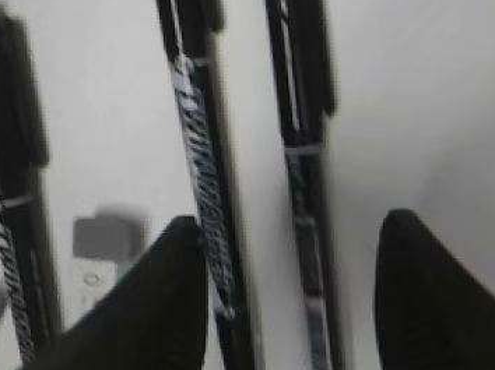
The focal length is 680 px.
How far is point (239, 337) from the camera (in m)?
0.167
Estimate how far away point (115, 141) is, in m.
0.166
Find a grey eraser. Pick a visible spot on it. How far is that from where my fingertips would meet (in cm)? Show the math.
Where the fingertips would meet: pixel (292, 269), depth ≈ 12.1 cm
Grey eraser: pixel (102, 238), depth ≈ 16.6 cm
Forward = object depth - fingertip depth = 16.6 - 12.1 = 4.5 cm
Right of the fingertips ≈ -4.6 cm
Down from the fingertips ≈ 0.2 cm
Distance = √(forward² + right² + down²) = √(4.5² + (-4.6)² + 0.2²) = 6.4 cm
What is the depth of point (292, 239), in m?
0.169
